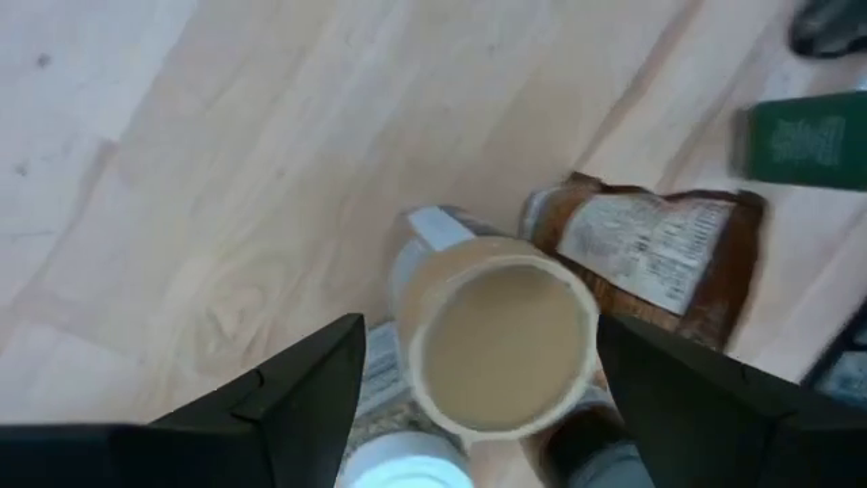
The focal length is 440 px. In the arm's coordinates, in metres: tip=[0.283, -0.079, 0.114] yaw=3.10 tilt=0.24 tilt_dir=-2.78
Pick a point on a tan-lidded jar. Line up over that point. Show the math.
Tan-lidded jar: at (495, 344)
Spot straight below the gripper: (472, 318)
Error right in the image ≈ 0.006 m
Error up in the image ≈ -0.009 m
Image right, in the arm's axes = (cos(yaw), sin(yaw)) = (cos(3.10), sin(3.10)) = (-0.999, 0.042)
Image up, in the arm's axes = (-sin(yaw), cos(yaw)) = (-0.042, -0.999)
Move = error right × image right + error up × image up = 0.006 × (-0.999, 0.042) + (-0.009) × (-0.042, -0.999) = (-0.006, 0.009) m
Goal = tip + move = (0.283, -0.079) + (-0.006, 0.009) = (0.277, -0.070) m
Distance to move = √((-0.006)² + 0.009²) = 0.011 m
Lined up before moving (within 0.02 m)? 0.011 < 0.02, so yes
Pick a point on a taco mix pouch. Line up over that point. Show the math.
Taco mix pouch: at (650, 251)
Spot straight below the gripper: (472, 318)
Error right in the image ≈ 0.071 m
Error up in the image ≈ 0.007 m
Image right, in the arm's axes = (cos(yaw), sin(yaw)) = (cos(3.10), sin(3.10)) = (-0.999, 0.042)
Image up, in the arm's axes = (-sin(yaw), cos(yaw)) = (-0.042, -0.999)
Move = error right × image right + error up × image up = 0.071 × (-0.999, 0.042) + 0.007 × (-0.042, -0.999) = (-0.071, -0.004) m
Goal = tip + move = (0.283, -0.079) + (-0.071, -0.004) = (0.212, -0.083) m
Distance to move = √((-0.071)² + (-0.004)²) = 0.071 m
Lined up before moving (within 0.02 m)? 0.071 ≥ 0.02, so no
